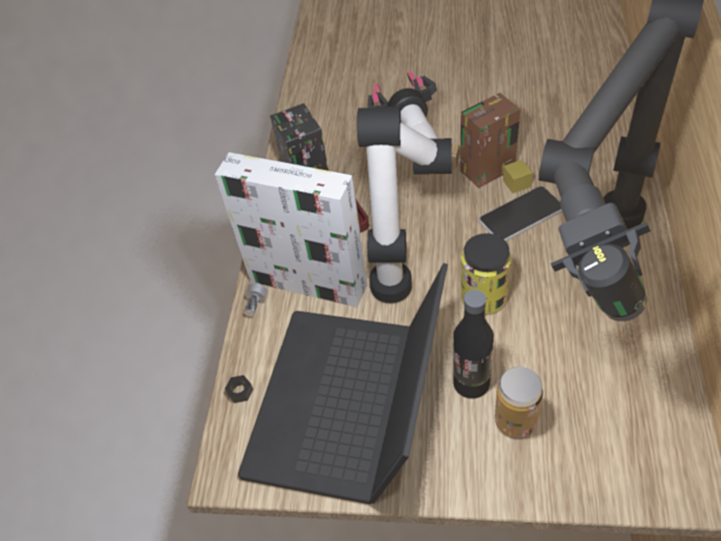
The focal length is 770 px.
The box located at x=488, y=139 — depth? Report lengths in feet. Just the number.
4.6
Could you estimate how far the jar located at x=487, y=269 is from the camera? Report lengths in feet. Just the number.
4.0
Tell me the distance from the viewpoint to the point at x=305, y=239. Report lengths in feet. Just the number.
4.1
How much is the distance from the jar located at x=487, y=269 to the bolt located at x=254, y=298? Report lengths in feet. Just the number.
1.4
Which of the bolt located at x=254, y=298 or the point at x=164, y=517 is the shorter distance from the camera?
bolt located at x=254, y=298
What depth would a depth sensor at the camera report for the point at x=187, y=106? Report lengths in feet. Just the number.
9.1
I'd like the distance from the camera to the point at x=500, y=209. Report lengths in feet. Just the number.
4.8
